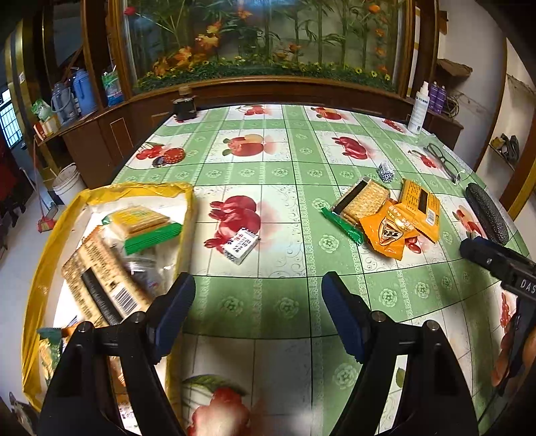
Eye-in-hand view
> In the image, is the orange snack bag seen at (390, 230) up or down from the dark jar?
Down.
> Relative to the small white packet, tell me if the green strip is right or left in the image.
Right.
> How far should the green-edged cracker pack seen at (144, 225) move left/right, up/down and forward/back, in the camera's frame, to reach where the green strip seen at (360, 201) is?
Right: 224 mm, up: 26 mm and forward: 58 mm.
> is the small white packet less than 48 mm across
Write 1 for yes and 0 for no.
1
